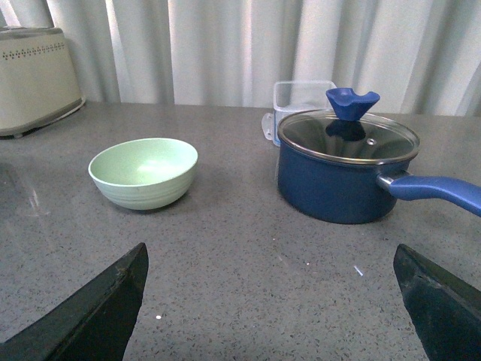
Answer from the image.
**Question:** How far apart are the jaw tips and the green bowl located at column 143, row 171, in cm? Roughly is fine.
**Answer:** 37

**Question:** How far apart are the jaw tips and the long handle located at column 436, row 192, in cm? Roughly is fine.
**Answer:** 23

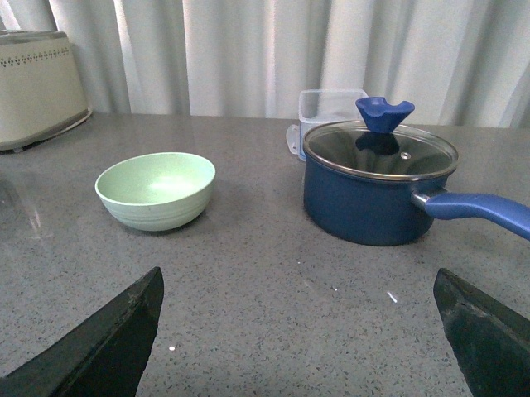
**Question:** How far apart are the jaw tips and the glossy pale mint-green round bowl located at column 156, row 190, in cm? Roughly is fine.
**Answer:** 37

